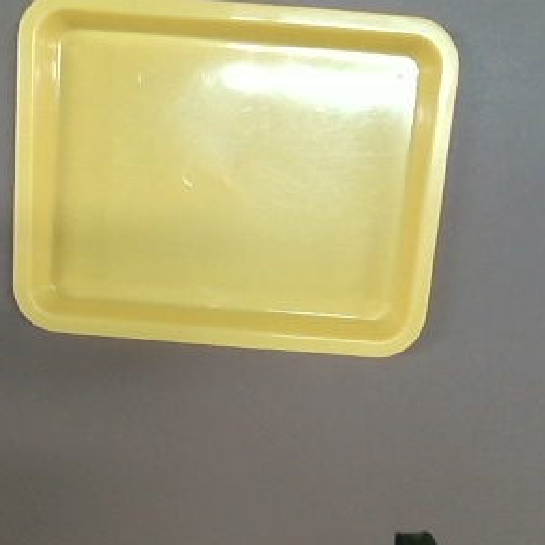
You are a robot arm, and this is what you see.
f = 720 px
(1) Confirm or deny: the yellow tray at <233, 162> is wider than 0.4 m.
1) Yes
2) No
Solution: 2
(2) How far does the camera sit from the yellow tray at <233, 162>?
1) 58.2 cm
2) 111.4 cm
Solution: 1
